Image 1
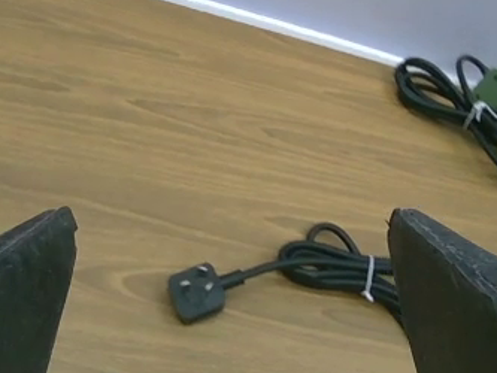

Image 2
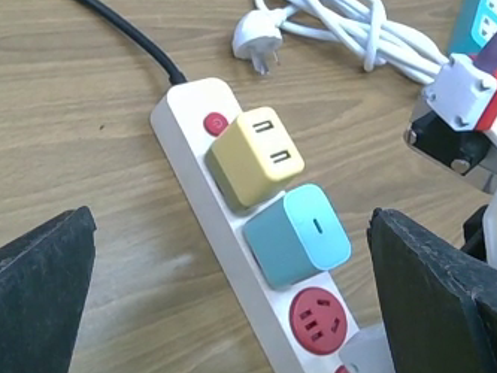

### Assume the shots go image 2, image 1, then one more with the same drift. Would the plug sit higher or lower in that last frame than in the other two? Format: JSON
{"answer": "lower"}

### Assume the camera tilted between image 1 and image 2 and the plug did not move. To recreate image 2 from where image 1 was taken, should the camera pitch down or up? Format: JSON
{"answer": "down"}

